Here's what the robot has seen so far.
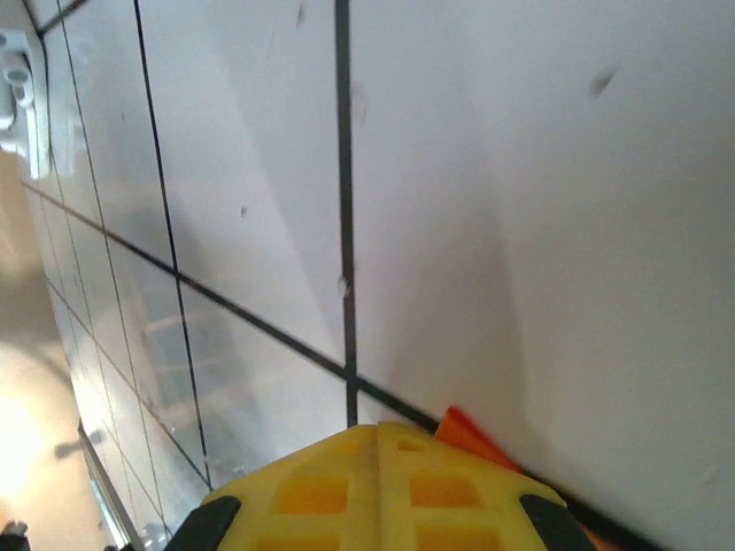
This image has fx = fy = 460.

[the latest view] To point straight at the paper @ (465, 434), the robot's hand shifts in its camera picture up.
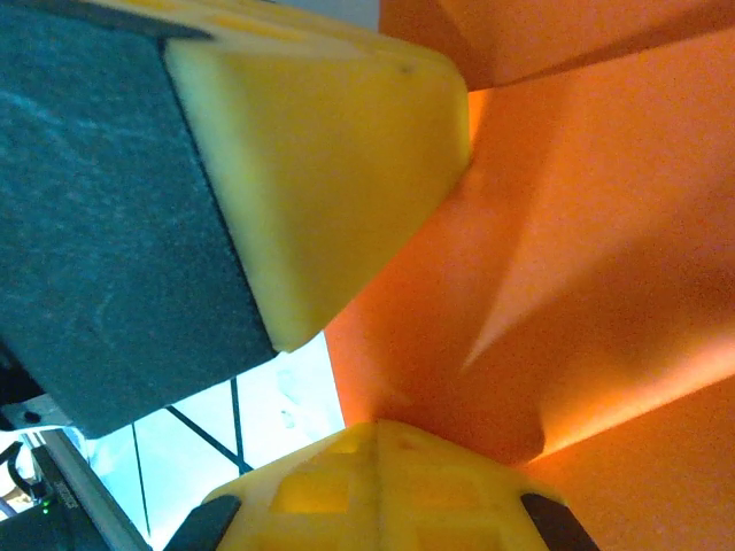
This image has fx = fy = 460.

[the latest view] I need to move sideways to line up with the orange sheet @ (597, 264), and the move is 2.9 cm to the right.
